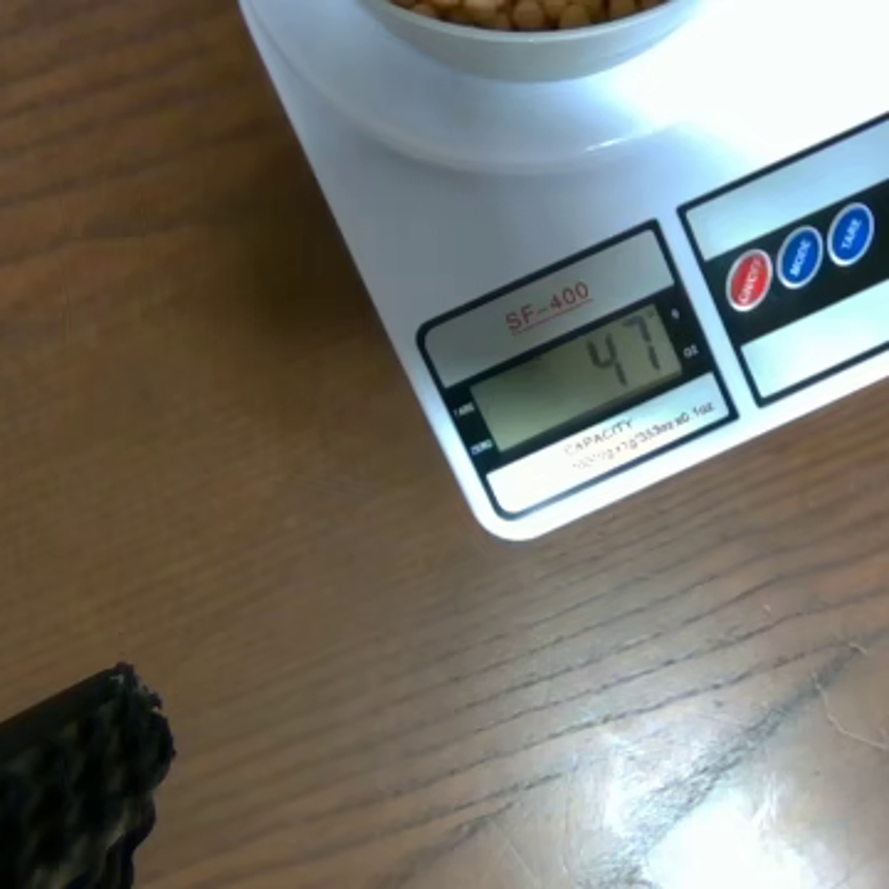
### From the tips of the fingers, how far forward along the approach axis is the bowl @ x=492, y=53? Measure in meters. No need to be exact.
0.10 meters along the approach axis.

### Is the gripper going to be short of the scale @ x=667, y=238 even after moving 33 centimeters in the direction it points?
No.

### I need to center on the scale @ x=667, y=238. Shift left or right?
That's right.

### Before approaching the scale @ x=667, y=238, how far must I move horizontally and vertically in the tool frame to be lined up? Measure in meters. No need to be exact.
It's 0.03 meters right and 0.03 meters up.

